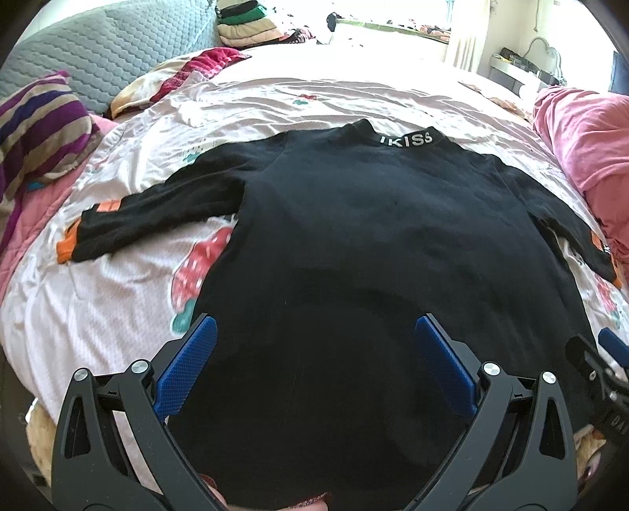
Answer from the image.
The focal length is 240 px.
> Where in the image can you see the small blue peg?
I can't spot any small blue peg.
> Find the distance between pixel (175,70) and the camera. Use cm.
Around 61.2 cm
> Where in the image do you see a black sweatshirt, and how far from the camera (in cm)?
(377,252), 20.8 cm
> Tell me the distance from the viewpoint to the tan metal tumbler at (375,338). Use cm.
I don't see the tan metal tumbler anywhere in the frame.
